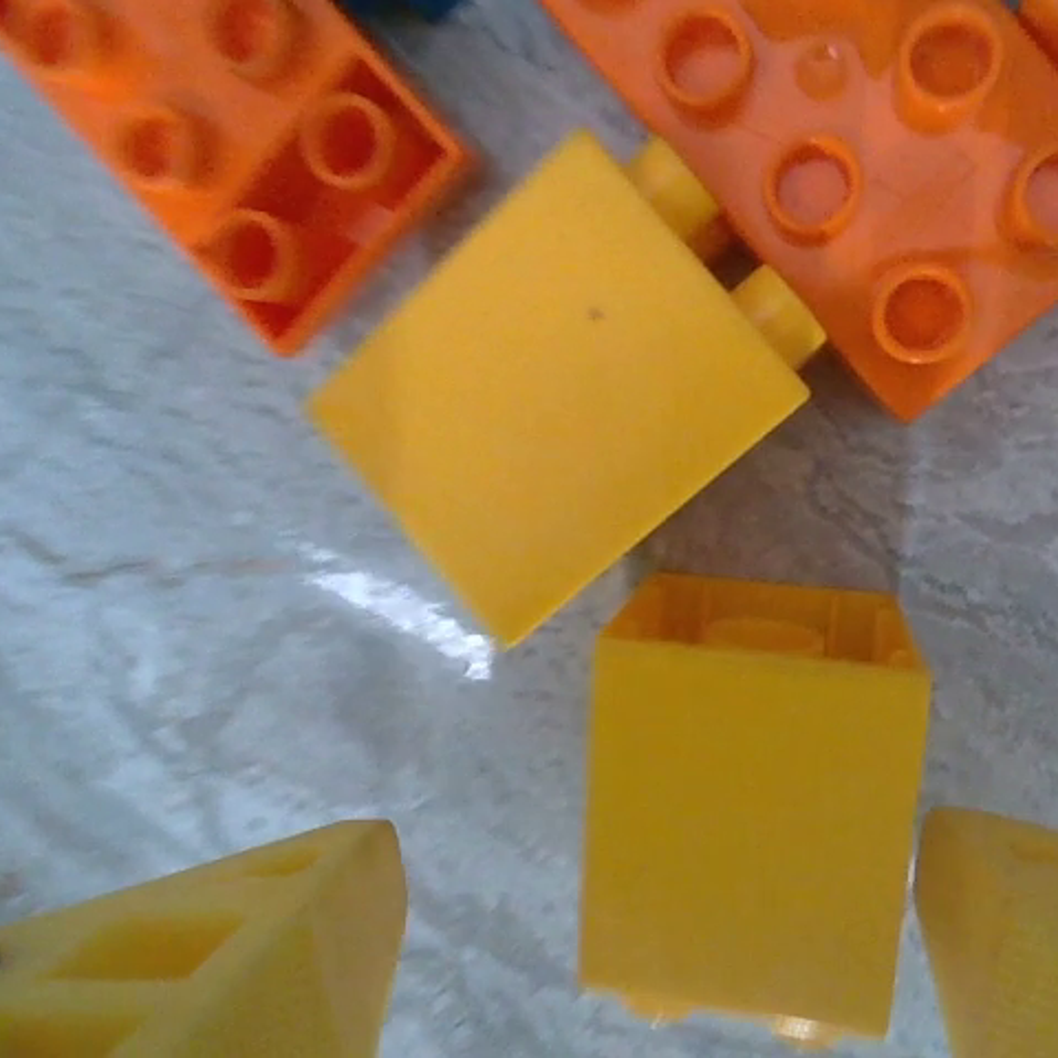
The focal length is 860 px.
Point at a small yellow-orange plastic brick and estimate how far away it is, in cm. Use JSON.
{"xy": [748, 816], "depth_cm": 8.2}
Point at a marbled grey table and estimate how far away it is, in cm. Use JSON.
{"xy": [164, 549], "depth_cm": 12.5}
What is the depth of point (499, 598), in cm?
8.3
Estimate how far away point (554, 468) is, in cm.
8.0
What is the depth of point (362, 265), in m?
0.094
